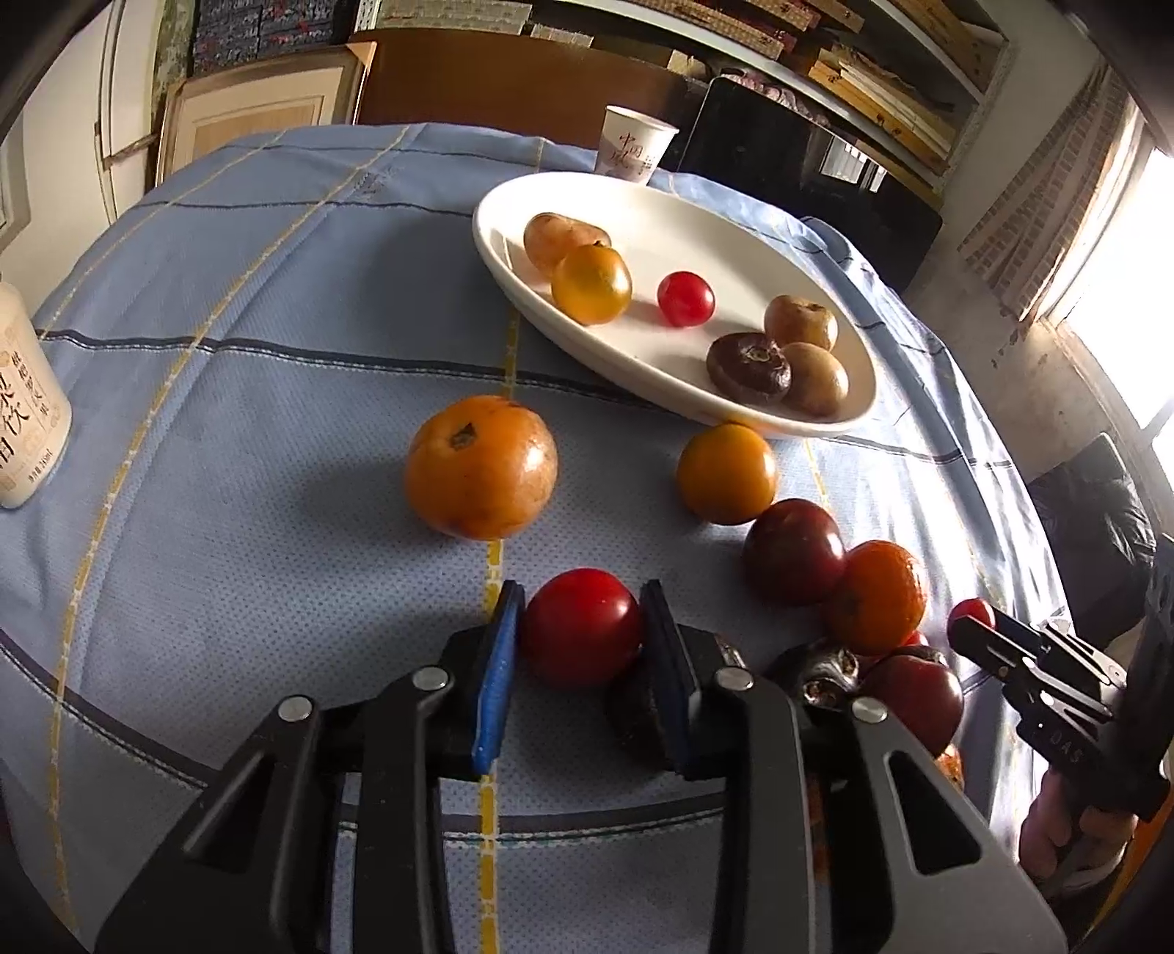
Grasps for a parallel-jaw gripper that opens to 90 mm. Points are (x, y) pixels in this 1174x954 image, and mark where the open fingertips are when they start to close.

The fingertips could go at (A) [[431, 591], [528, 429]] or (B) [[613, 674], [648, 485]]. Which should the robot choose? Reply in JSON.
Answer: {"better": "A", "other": "misses"}

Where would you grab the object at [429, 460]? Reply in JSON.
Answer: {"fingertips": [[374, 478], [577, 511]]}

